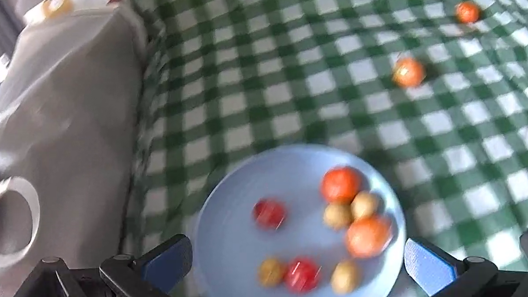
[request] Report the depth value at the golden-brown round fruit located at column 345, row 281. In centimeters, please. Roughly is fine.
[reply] That's 26 cm.
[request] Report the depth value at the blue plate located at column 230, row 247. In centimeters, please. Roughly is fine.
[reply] That's 30 cm.
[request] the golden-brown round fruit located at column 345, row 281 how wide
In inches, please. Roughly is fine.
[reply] Approximately 1 in.
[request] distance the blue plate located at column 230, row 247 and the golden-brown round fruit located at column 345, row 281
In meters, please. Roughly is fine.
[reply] Approximately 0.11 m.
